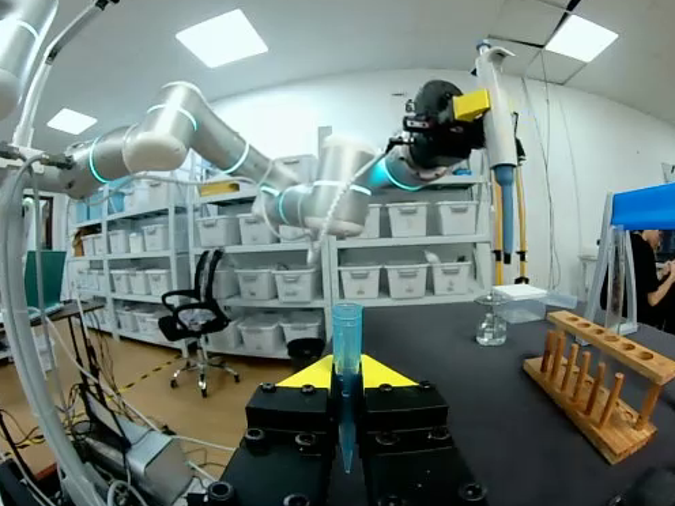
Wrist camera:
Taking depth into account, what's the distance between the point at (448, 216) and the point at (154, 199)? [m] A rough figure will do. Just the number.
2.50
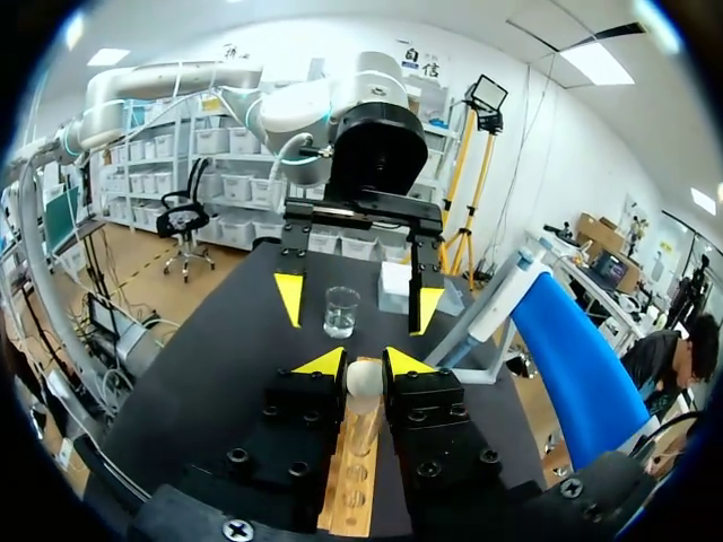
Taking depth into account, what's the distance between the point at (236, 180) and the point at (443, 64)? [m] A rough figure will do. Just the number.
2.21
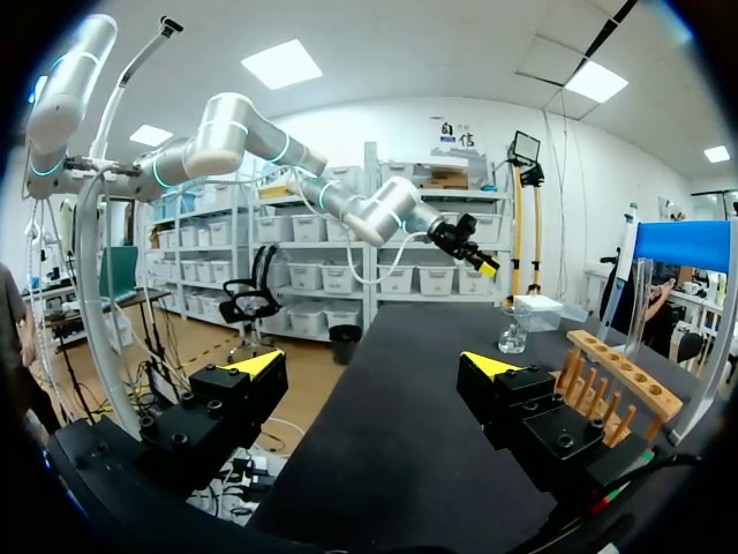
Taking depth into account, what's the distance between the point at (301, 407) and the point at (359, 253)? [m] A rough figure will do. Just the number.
1.42
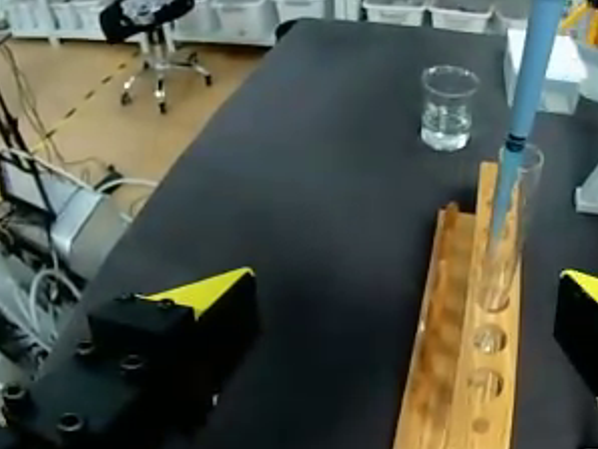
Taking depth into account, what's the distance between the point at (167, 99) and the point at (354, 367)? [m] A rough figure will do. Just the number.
2.02
